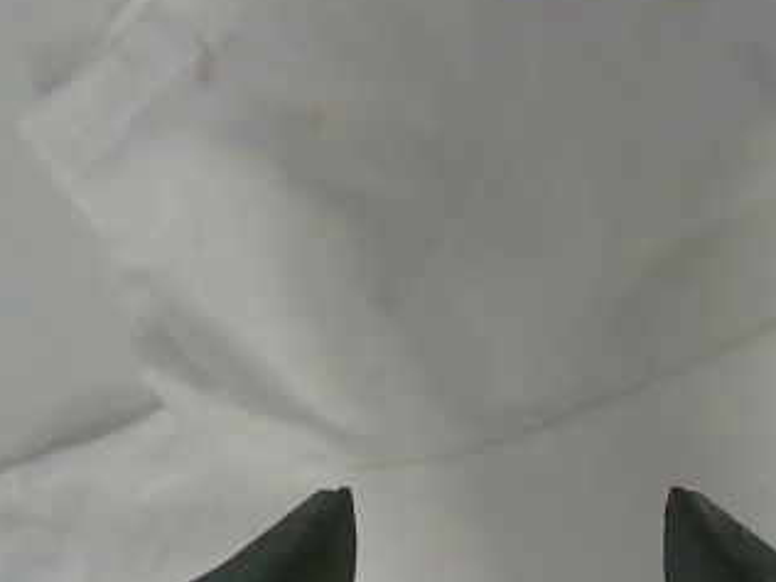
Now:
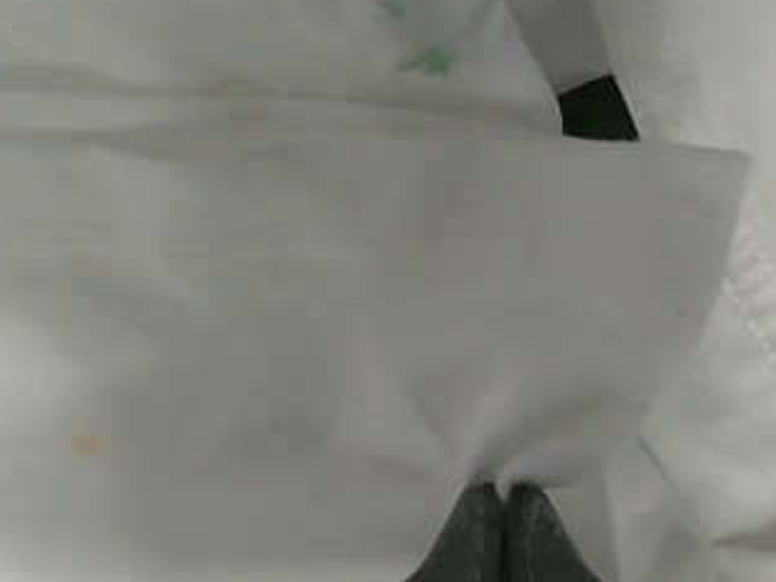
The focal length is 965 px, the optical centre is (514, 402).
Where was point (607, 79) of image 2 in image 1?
out of view
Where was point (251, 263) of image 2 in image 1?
out of view
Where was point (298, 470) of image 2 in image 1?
out of view
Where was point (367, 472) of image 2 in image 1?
out of view
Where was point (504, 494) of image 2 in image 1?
on the gripper
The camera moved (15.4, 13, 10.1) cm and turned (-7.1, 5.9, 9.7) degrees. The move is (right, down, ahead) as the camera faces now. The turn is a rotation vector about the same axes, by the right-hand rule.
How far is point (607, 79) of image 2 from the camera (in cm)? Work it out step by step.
Same point in image 1: out of view, so can't triangulate
Depth: about 14.3 cm
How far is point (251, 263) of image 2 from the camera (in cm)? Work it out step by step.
Same point in image 1: out of view, so can't triangulate
Depth: about 17.1 cm
